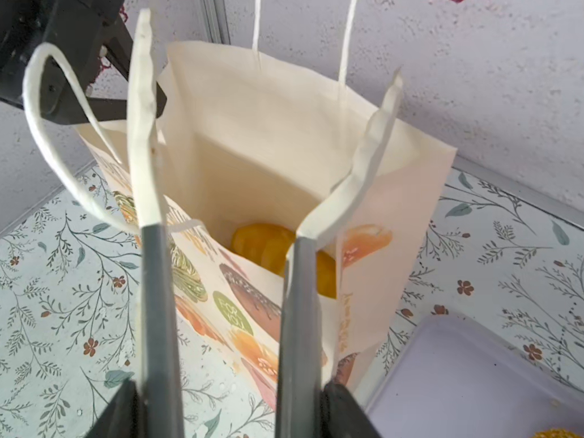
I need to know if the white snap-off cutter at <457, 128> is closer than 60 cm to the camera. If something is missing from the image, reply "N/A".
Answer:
N/A
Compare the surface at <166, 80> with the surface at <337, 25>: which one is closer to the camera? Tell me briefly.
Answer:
The surface at <166, 80> is closer.
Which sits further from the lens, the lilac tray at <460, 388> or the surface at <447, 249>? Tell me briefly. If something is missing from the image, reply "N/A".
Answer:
The surface at <447, 249> is the farther one.
